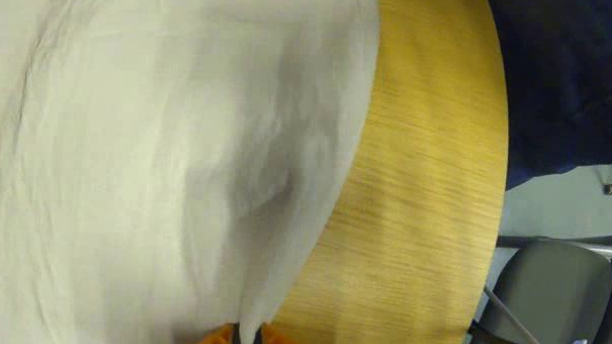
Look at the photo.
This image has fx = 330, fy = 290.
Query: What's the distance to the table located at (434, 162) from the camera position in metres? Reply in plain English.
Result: Estimated at 0.161 meters.
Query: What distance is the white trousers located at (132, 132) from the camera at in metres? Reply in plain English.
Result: Around 0.143 meters.
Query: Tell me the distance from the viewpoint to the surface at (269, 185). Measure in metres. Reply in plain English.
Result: That's 0.146 meters.
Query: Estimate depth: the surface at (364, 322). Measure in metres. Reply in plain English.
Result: It's roughly 0.145 meters from the lens.
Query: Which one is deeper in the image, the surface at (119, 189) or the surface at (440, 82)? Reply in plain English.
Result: I'd go with the surface at (440, 82).
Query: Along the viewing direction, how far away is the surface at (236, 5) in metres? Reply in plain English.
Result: Maybe 0.161 meters.
